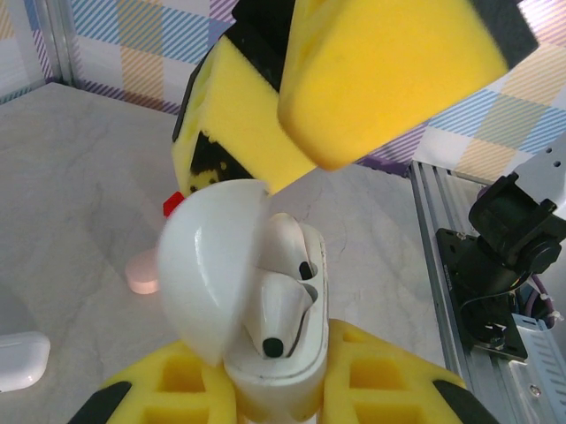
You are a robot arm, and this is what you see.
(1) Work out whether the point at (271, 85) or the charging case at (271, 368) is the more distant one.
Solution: The point at (271, 85).
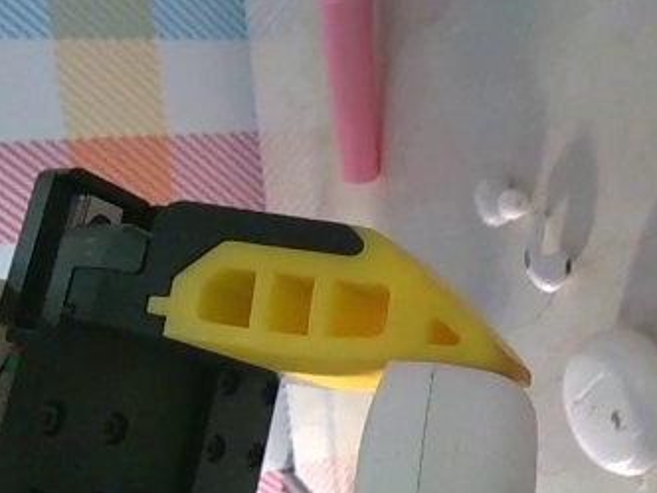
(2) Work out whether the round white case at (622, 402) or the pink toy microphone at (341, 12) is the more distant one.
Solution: The pink toy microphone.
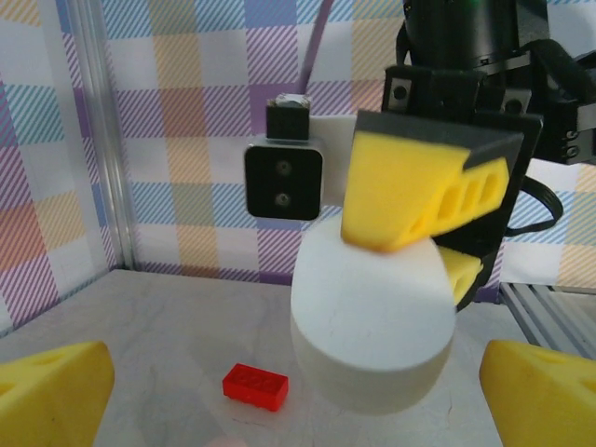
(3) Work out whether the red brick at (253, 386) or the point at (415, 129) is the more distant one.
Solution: The red brick at (253, 386).
